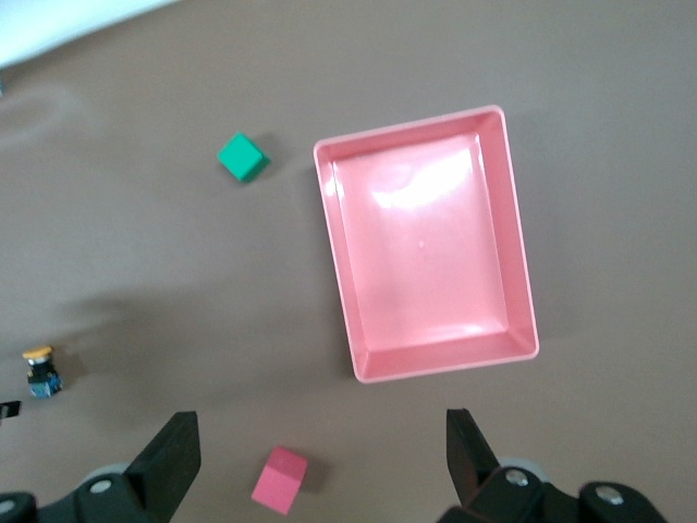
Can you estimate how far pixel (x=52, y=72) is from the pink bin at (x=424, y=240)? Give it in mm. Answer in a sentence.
A string stretched from the pink bin at (x=424, y=240) to pixel (x=52, y=72) would measure 637 mm.
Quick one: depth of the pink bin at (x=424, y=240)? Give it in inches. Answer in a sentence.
The distance from the camera to the pink bin at (x=424, y=240) is 24.8 in.
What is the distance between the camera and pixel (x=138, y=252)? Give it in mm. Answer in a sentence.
Pixel (x=138, y=252) has a depth from the camera of 676 mm.
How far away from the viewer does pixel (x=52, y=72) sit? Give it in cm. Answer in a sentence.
The depth of pixel (x=52, y=72) is 65.7 cm.
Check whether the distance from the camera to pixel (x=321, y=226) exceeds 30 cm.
Yes.
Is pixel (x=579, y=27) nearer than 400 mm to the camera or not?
No.
